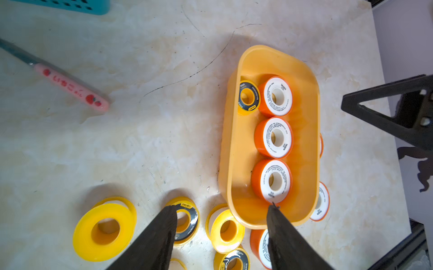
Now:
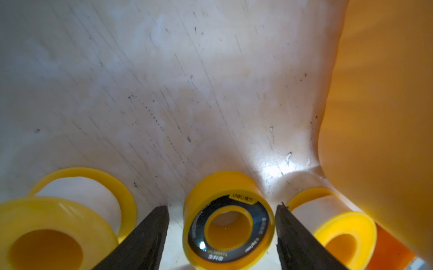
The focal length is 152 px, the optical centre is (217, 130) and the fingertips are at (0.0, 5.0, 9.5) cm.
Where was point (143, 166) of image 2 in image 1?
[143, 195]
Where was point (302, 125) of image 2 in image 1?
[212, 174]
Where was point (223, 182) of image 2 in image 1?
[178, 199]
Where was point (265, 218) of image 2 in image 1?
[196, 215]
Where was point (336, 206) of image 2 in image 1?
[226, 208]
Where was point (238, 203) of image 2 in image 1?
[184, 208]
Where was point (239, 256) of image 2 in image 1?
[185, 237]
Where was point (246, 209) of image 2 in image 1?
[188, 211]
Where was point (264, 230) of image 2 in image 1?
[196, 222]
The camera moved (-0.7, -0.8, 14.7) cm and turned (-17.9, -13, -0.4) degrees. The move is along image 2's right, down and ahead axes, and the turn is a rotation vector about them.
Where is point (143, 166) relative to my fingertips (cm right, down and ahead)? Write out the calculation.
Same point in image 1: (143, 195)
Lens distortion: small
Without the rotation = (143, 195) rotated by (17.9, 13, 0.4) degrees = (186, 141)
Parallax in x = 186 − 143 = 43 px
Pixels from centre = 186 − 217 = -31 px
Depth = (focal length × move right − pixels from centre × move ahead) ÷ parallax = (152 × (-0.7) − (-31) × 14.7) ÷ 43 = (-106.4 − (-455.7)) ÷ 43 = 349.3 ÷ 43 = 8.1 cm
Right of the camera = (x − centre x) × depth ÷ focal length = (143 − 217) × 8.1 ÷ 152 = -3.9 cm
Down from the camera = (y − centre y) × depth ÷ focal length = (166 − 130) × 8.1 ÷ 152 = 1.9 cm
From the fingertips = (right, down, depth) − fingertips = (-3.9, 1.9, 8.1) − (0.0, 5.0, 9.5) = (-3.9, -3.1, -1.4) cm
Would the fingertips close on that exact spot? no
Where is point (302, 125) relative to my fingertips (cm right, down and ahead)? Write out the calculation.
Same point in image 1: (212, 174)
Lens distortion: small
Without the rotation = (212, 174) rotated by (17.9, 13, 0.4) degrees = (247, 126)
Parallax in x = 247 − 302 = -55 px
Pixels from centre = 247 − 217 = 30 px
Depth = (focal length × move right − pixels from centre × move ahead) ÷ parallax = (152 × (-0.7) − 30 × 14.7) ÷ (-55) = (-106.4 − 441) ÷ (-55) = -547.4 ÷ (-55) = 10.0 cm
Right of the camera = (x − centre x) × depth ÷ focal length = (302 − 217) × 10.0 ÷ 152 = 5.6 cm
Down from the camera = (y − centre y) × depth ÷ focal length = (125 − 130) × 10.0 ÷ 152 = -0.3 cm
From the fingertips = (right, down, depth) − fingertips = (5.6, -0.3, 10.0) − (0.0, 5.0, 9.5) = (5.6, -5.3, 0.5) cm
Would the fingertips close on that exact spot? no
